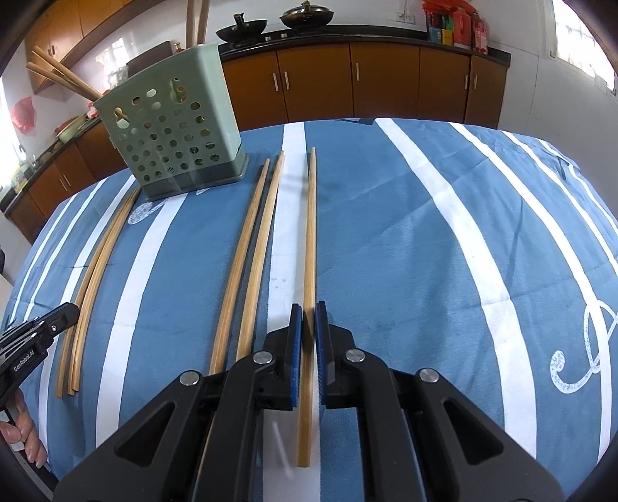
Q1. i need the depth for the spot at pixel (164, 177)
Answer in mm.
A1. 214

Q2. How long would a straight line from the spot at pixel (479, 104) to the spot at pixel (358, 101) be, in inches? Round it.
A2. 35

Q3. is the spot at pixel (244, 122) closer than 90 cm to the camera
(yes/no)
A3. No.

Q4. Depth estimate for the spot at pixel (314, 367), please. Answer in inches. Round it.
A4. 4

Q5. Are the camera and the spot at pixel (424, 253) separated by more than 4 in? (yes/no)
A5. Yes.

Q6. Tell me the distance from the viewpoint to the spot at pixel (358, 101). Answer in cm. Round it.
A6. 113

